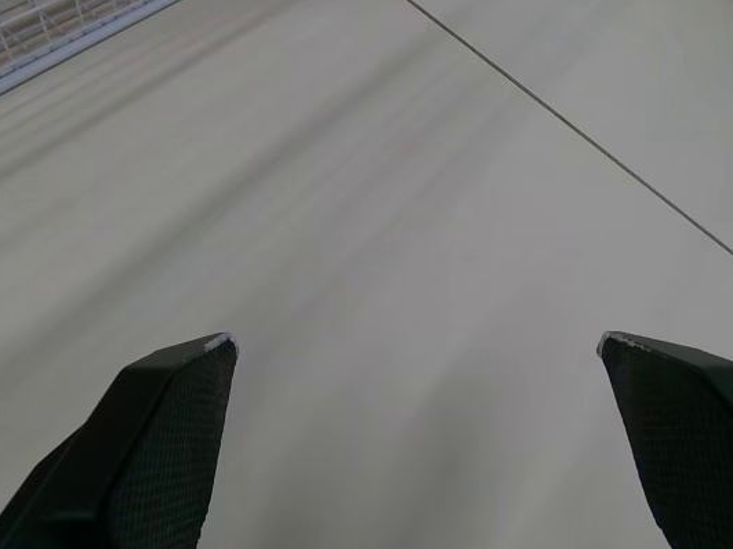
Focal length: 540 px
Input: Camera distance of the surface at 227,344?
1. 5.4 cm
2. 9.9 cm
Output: 2. 9.9 cm
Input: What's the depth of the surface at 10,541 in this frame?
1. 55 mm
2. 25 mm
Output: 1. 55 mm
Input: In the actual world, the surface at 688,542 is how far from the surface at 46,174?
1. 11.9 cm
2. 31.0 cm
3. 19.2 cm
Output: 3. 19.2 cm
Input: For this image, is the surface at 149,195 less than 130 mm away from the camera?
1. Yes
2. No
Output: 2. No
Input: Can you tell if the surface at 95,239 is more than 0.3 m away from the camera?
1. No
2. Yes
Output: 1. No
